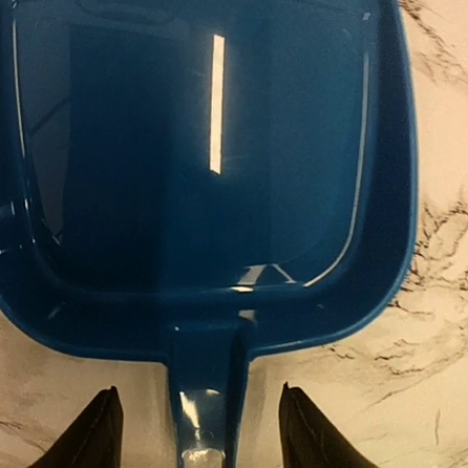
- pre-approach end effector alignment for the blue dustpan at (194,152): Left 0.002 meters, then up 0.064 meters.
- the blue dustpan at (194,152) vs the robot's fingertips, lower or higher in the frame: Higher.
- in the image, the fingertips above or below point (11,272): Below.
